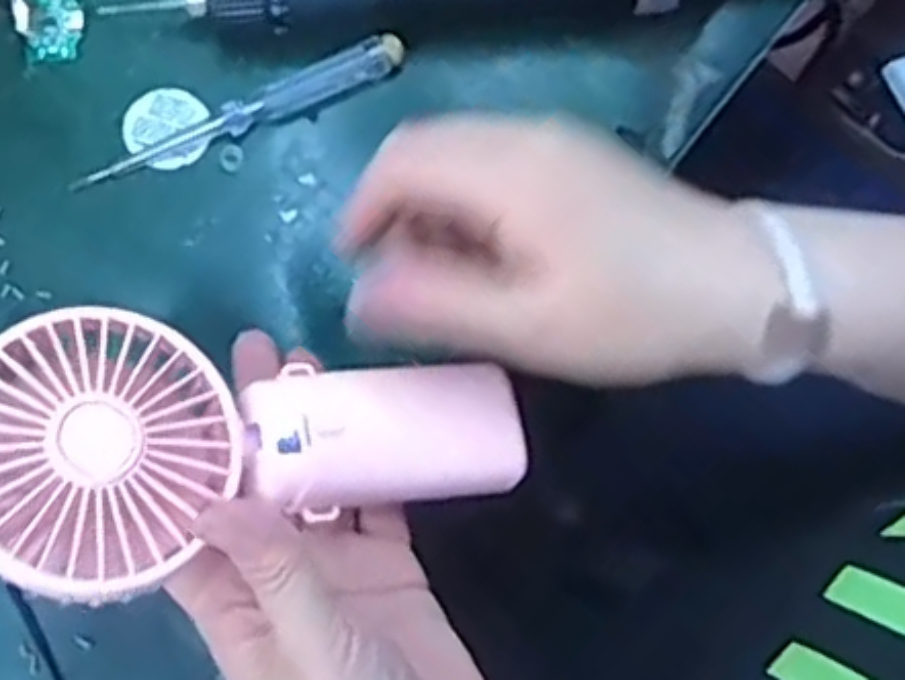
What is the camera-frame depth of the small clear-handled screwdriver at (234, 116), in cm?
46.4
